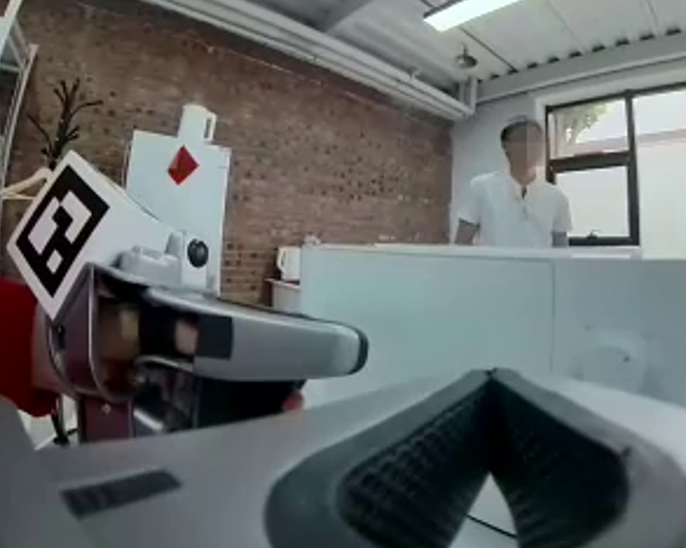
Operator: Point (230,197) — depth, in m? Leave out the unit.
Robot: 2.71
Operator: Estimate the camera's range to point (214,57). Use m. Leave out the unit.
Robot: 2.46
Operator: Find the distance between point (628,137) and the camera. Use m. Leave out the unit.
Robot: 2.34
Operator: Check the photo: how much farther is point (429,218) than point (584,204), in m? Leave out the unit.
Robot: 1.01
Operator: Compare the depth of point (593,3) and point (485,29). Which is farther?
Robot: point (485,29)
Operator: Point (429,218) from point (485,29), distance, in m? Leave out the unit.
Robot: 2.08
